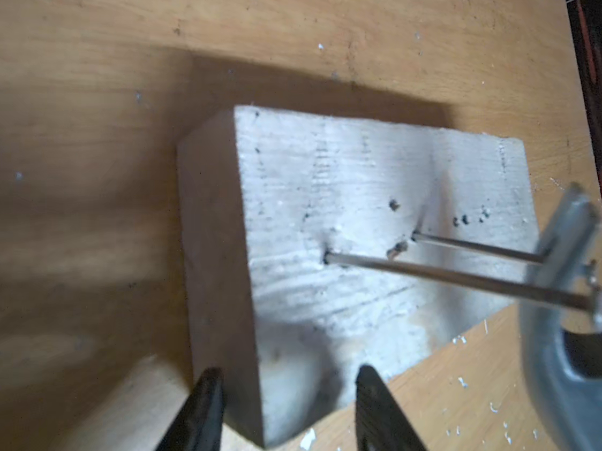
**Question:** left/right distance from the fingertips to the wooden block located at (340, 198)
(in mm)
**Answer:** Approximately 18 mm right.

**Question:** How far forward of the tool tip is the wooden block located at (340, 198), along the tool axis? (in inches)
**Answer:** Estimated 1.3 in.

